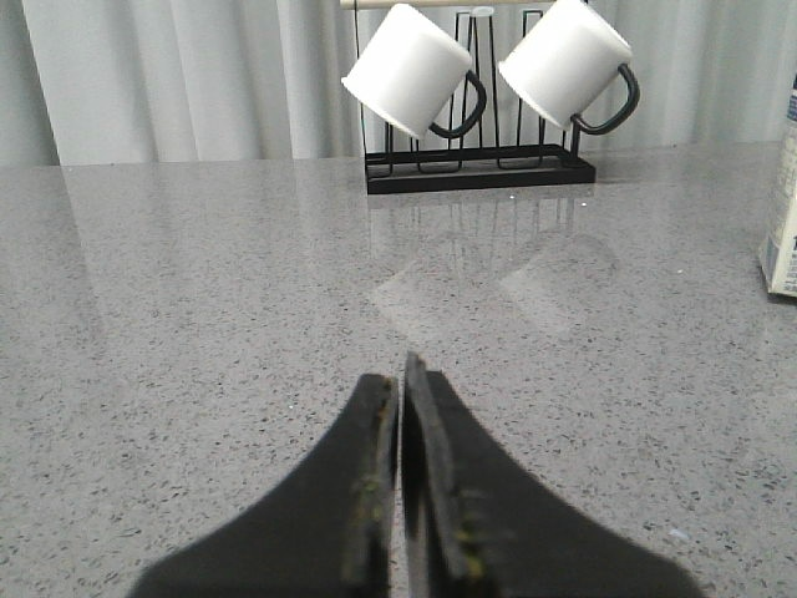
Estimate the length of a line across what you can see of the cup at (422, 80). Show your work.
Real size ≈ 8.5 cm
Opposite edges: (391, 122), (453, 40)
Apparent size = √((453 - 391)² + (122 - 40)²) = 103 px
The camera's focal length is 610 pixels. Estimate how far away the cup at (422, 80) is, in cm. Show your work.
Depth = focal length · real size / apparent size = 610 · 8.5 / 103 = 50.3 cm
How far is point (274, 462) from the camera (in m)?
0.240
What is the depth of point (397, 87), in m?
0.525
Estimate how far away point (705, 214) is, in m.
0.501
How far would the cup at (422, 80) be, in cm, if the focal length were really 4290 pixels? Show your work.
Depth = focal length · real size / apparent size = 4290 · 8.5 / 103 = 354.0 cm
